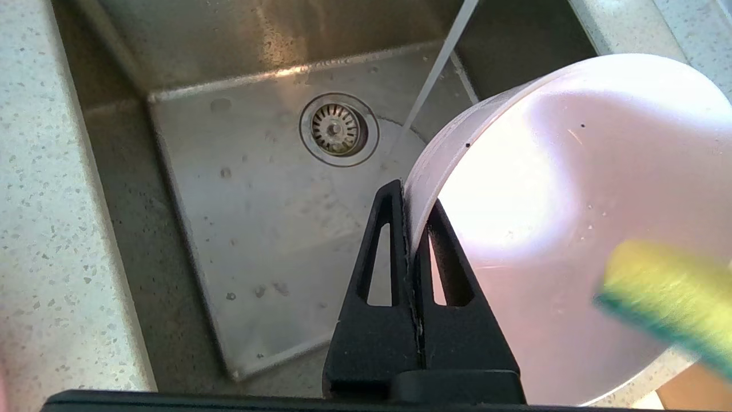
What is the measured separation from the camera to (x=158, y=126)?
0.465 m

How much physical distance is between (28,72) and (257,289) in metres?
0.297

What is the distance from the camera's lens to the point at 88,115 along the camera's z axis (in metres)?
0.263

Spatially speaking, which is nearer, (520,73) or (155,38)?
(155,38)

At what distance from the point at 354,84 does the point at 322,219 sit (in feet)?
0.707

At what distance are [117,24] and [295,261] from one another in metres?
0.319

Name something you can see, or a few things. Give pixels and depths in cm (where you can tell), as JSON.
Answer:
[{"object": "yellow sponge", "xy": [669, 297]}, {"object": "drain strainer", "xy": [337, 129], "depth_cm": 53.8}, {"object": "thin stream", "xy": [434, 74]}, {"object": "pale pink bowl", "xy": [542, 229]}, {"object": "sink", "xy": [257, 201], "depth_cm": 48.1}]

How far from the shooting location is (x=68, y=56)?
0.868 ft

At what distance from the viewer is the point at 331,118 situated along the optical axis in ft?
1.768

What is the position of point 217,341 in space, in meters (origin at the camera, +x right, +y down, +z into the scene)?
(-0.176, 0.152, 0.430)

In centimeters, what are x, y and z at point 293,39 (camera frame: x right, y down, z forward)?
(-9.9, -22.8, 48.9)

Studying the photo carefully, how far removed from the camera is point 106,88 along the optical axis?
328 millimetres

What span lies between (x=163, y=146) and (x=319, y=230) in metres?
0.222

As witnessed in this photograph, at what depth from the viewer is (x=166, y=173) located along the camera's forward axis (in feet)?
1.482

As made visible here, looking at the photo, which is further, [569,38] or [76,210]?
[569,38]

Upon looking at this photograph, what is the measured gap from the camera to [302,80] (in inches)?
21.21

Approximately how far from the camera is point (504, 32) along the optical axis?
513 millimetres

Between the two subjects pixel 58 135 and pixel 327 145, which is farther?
pixel 327 145
